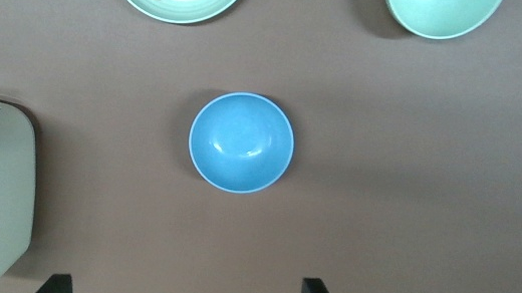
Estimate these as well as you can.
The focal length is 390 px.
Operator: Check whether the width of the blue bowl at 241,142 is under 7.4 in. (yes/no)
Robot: Yes.
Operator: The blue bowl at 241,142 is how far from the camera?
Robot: Around 553 mm.
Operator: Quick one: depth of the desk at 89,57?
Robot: Around 540 mm.
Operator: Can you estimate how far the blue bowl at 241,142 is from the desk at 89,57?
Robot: Around 243 mm.
